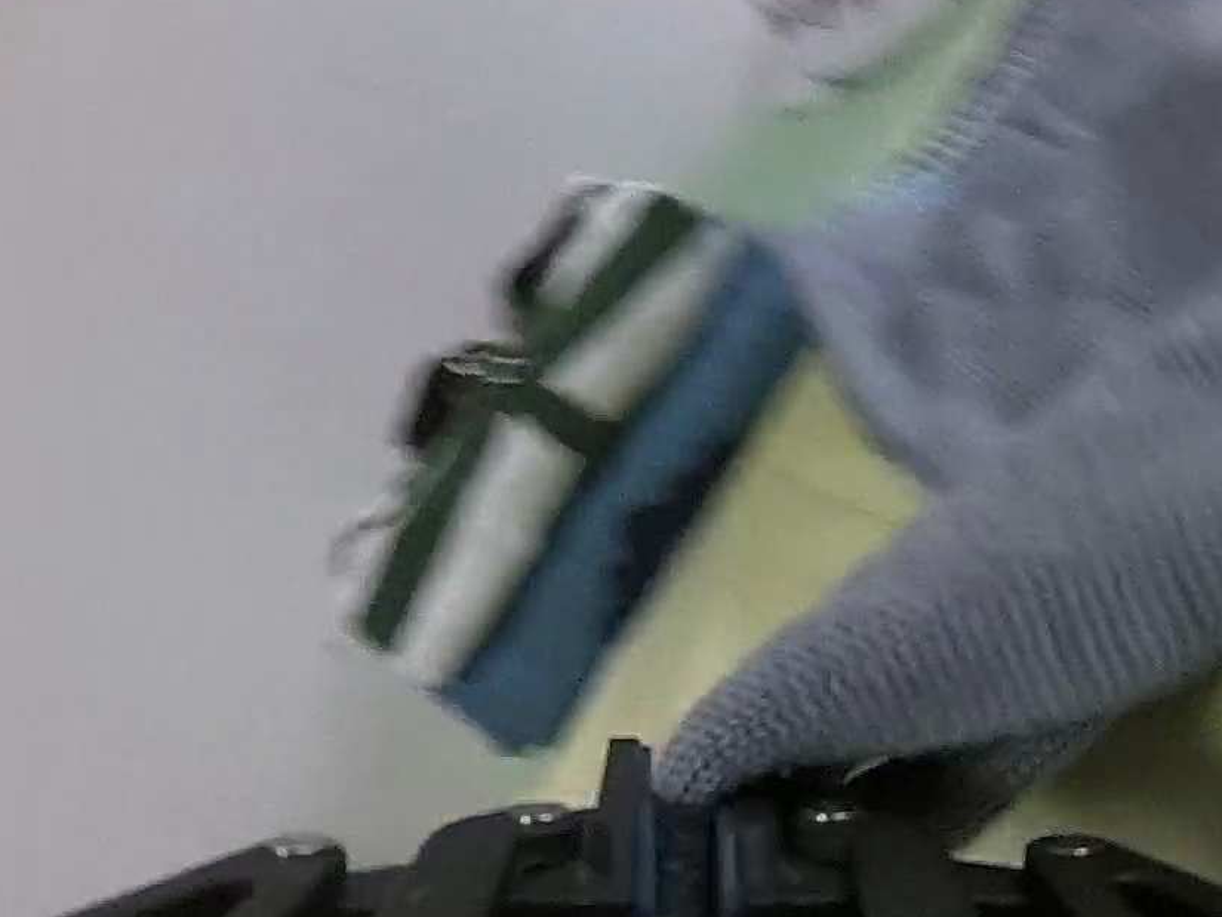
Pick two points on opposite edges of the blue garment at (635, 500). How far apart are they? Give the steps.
Real size: about 4.3 cm
Edge pixels: (591, 471), (683, 533)
Apparent size = sqrt((683 - 591)^2 + (533 - 471)^2) = 111 px
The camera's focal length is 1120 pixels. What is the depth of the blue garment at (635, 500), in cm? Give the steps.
Depth = focal length * real size / apparent size = 1120 * 4.3 / 111 = 43.4 cm
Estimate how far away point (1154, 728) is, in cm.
18.7
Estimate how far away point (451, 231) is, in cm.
60.2
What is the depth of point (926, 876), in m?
0.089
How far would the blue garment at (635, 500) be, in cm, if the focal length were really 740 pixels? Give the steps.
Depth = focal length * real size / apparent size = 740 * 4.3 / 111 = 28.7 cm
